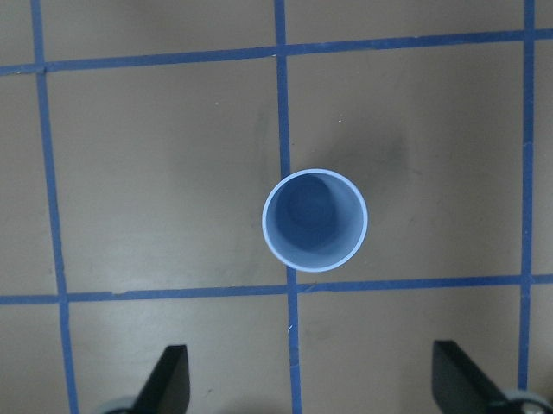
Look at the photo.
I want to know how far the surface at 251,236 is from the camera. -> 16.2 inches.
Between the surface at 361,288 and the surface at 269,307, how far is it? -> 3.8 inches.
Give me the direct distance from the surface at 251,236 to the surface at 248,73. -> 6.4 inches.
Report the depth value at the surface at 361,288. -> 16.3 inches.
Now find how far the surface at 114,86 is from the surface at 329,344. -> 13.5 inches.
